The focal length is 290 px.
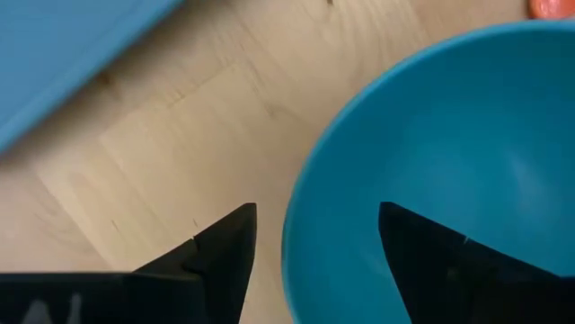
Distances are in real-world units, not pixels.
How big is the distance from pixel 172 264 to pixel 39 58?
16.5cm

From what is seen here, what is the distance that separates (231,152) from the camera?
0.551 ft

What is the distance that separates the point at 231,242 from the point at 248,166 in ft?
0.321

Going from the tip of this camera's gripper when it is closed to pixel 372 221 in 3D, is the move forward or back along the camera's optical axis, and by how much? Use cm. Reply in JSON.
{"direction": "forward", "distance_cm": 4.4}

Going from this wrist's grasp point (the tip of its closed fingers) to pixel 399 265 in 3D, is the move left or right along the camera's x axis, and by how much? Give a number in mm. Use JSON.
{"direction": "right", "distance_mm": 24}

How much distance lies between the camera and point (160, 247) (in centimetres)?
18.2

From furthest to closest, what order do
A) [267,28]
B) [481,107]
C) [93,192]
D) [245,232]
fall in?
1. [93,192]
2. [267,28]
3. [481,107]
4. [245,232]

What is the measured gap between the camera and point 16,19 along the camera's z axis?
152mm

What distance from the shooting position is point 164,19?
15.4 cm

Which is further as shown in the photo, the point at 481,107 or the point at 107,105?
the point at 107,105

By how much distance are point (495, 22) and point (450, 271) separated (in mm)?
146

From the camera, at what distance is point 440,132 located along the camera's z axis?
0.476ft

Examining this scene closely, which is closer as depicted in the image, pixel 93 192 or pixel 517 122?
pixel 517 122

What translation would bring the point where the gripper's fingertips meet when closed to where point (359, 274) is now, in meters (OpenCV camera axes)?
(0.024, 0.036, 0.034)

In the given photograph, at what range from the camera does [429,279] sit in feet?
0.244

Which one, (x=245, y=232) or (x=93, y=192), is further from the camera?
(x=93, y=192)

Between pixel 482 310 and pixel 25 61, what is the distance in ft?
0.735

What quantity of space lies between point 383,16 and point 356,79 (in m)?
0.034

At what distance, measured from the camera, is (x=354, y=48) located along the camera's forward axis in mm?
154

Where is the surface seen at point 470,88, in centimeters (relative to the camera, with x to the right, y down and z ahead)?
(7.6, -3.1, 12.0)

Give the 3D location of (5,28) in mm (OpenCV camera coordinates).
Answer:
(-151, -72, 153)

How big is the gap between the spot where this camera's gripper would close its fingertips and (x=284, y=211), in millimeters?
66

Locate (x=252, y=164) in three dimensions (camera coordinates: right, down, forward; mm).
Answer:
(-22, 0, 169)

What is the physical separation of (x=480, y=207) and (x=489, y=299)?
124 millimetres

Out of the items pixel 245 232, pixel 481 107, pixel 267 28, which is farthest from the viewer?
pixel 267 28

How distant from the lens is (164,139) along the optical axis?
168 millimetres

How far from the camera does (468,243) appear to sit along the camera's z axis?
7.2 centimetres
